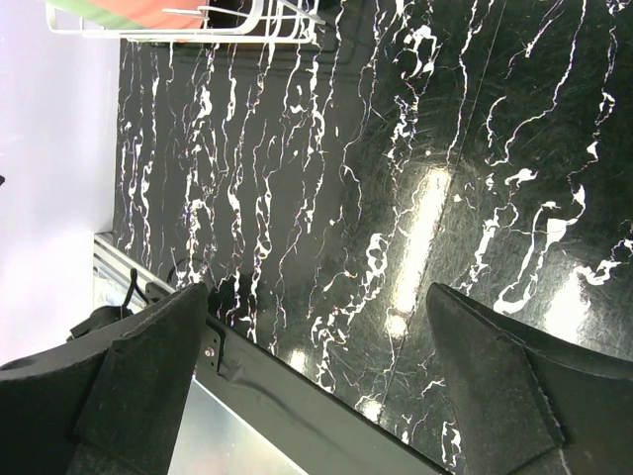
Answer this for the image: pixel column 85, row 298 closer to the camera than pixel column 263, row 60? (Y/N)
N
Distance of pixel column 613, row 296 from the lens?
About 28.0cm
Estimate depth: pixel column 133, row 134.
About 64.0cm
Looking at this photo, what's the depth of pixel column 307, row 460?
About 48.8cm
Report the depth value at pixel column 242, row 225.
About 50.6cm
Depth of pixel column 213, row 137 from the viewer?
About 51.9cm
